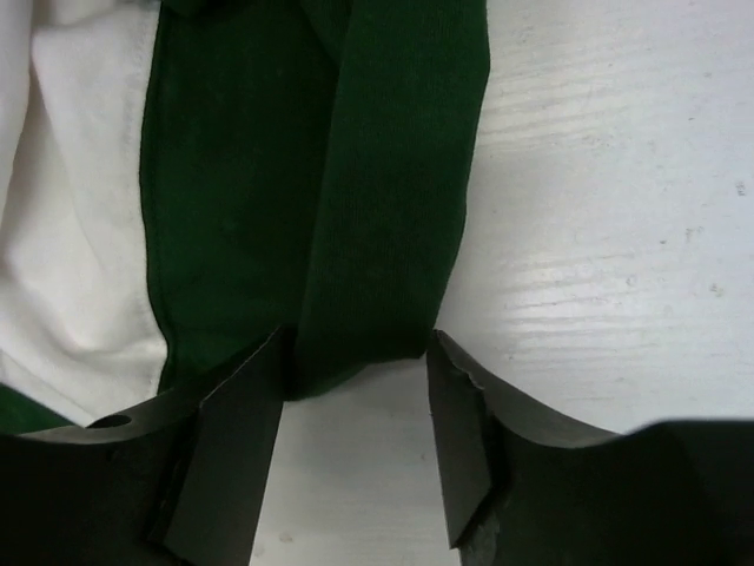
Compute the depth of the green cloth at pixel 310,126 in camera coordinates.
a. 5.8 in
b. 19.5 in
c. 10.6 in
-> a
Give me the side offset to the green cloth at pixel 310,126, measured from the fingertips. Give it in inches.
-> left by 0.6 in
